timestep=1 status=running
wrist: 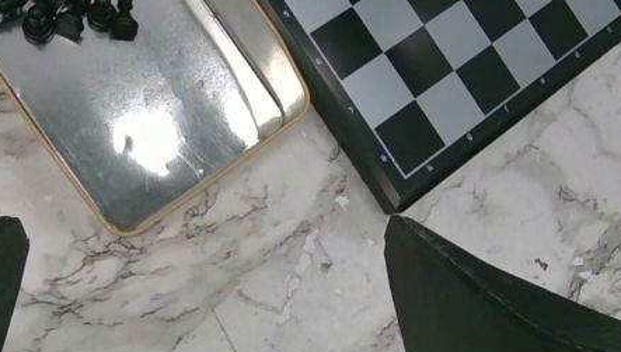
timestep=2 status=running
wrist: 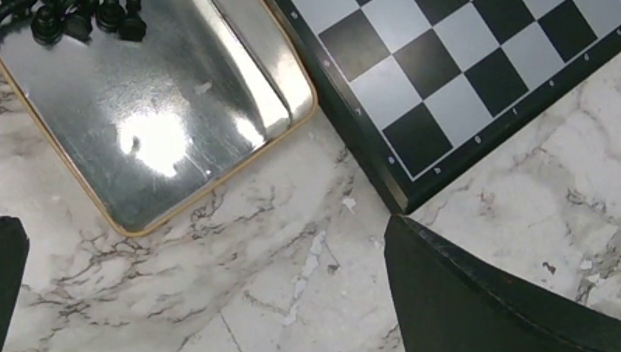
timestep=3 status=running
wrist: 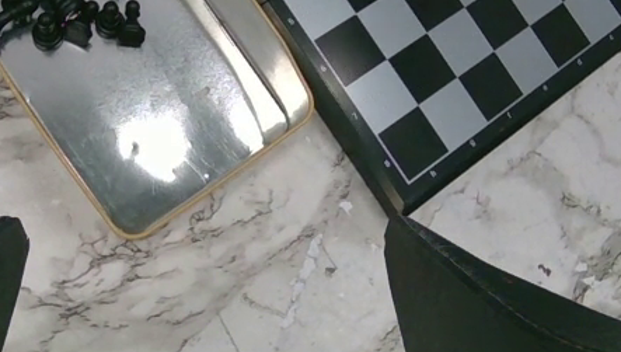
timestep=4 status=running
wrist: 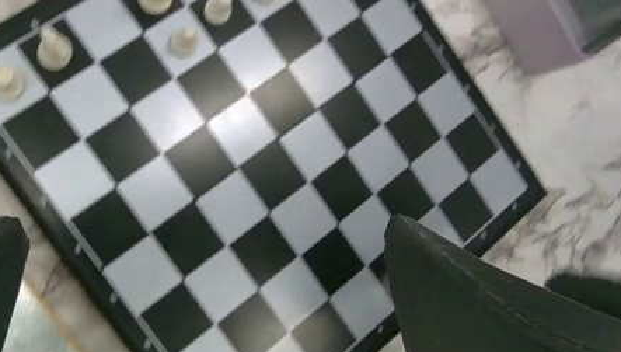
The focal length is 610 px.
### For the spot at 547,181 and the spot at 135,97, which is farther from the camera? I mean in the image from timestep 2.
spot at 547,181

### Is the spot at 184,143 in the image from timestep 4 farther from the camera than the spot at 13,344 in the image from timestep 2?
yes

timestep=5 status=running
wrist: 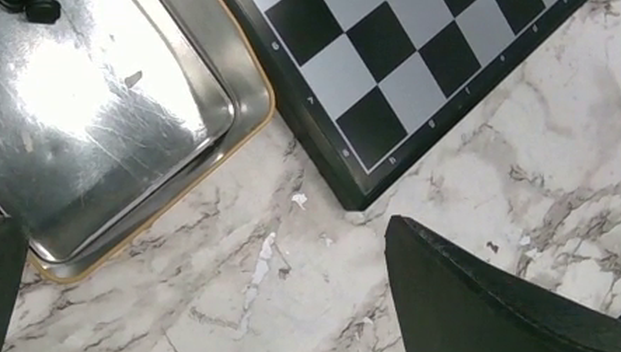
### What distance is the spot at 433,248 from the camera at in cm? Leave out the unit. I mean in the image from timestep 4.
12

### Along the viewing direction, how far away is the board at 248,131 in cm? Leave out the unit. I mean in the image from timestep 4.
36

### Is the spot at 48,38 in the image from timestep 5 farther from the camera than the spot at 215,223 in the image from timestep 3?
no

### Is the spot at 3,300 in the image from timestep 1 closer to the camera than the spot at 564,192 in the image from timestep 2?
yes

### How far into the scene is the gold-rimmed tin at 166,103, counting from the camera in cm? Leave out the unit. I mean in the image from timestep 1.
32

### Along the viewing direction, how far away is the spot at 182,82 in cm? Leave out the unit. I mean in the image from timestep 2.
32

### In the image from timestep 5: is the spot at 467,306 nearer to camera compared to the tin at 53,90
yes

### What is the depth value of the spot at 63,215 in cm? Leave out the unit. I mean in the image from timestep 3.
30

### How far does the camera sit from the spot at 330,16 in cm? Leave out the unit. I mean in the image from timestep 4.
39

